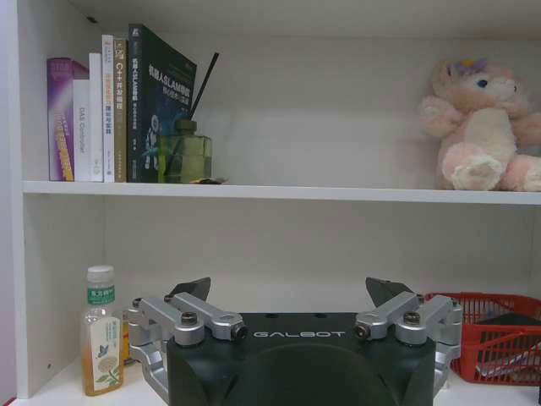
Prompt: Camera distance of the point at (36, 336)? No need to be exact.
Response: Approximately 0.54 meters.

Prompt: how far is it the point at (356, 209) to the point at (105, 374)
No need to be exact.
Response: Approximately 0.57 meters.

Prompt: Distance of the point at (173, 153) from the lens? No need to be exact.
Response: Approximately 0.61 meters.

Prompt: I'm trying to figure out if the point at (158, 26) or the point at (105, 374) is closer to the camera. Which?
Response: The point at (105, 374).

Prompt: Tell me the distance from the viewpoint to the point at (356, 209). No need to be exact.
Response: Approximately 0.74 meters.

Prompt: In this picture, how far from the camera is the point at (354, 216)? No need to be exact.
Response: Approximately 0.74 meters.

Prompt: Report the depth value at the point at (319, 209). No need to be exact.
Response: Approximately 0.74 meters.

